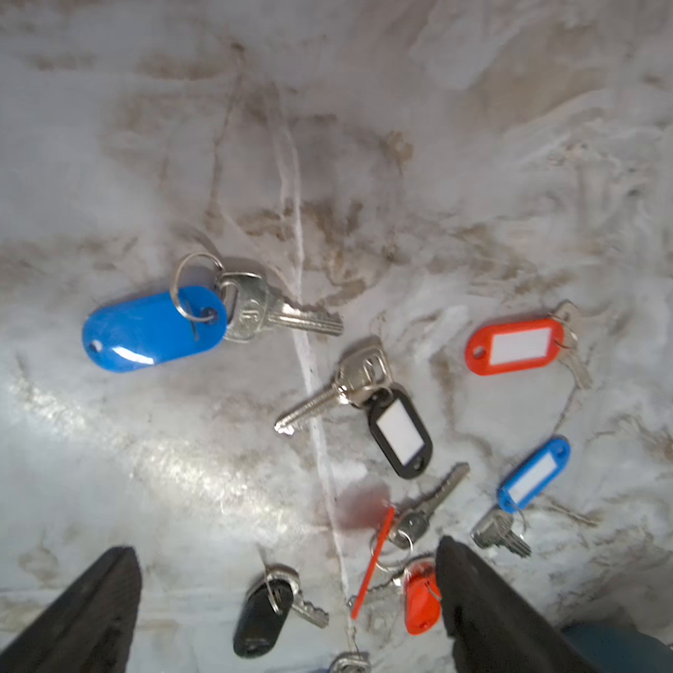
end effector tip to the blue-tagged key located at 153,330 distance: 7.7 cm.
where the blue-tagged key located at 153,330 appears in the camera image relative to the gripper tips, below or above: Above.
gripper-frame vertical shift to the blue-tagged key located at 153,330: Up 3.8 cm.
